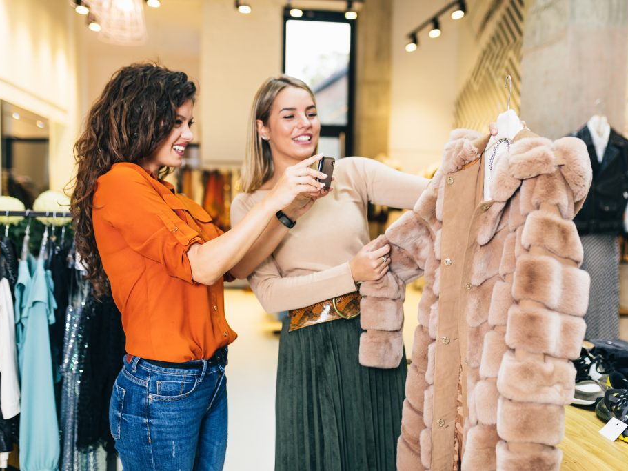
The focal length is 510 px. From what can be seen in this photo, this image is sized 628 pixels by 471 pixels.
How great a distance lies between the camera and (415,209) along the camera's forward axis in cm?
148

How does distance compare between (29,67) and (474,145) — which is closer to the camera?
(474,145)

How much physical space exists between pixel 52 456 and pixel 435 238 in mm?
1838

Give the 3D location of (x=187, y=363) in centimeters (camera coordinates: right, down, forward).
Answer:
(-34, 34, 139)

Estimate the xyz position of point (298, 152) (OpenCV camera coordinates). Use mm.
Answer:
(-50, -275, 1710)

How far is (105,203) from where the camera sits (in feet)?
4.27

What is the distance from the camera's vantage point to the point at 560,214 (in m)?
1.12

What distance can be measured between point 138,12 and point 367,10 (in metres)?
4.01

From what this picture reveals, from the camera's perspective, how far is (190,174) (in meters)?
7.37

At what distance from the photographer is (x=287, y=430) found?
162 cm

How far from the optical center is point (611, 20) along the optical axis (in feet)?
11.9

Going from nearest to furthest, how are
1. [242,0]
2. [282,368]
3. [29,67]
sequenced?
[282,368], [29,67], [242,0]

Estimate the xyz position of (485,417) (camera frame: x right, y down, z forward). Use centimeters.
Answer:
(40, 43, 120)

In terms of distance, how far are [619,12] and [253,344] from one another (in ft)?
13.0

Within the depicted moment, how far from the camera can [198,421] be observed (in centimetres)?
143

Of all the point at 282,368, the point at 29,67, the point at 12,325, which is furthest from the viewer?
the point at 29,67

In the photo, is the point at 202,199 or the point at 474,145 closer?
the point at 474,145

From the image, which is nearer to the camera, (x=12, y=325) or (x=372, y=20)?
(x=12, y=325)

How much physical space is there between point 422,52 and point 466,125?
4.47 feet

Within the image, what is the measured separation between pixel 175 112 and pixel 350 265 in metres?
0.67

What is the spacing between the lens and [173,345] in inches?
52.5

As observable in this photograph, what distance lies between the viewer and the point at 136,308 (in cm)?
136

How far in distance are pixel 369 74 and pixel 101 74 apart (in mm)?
7273
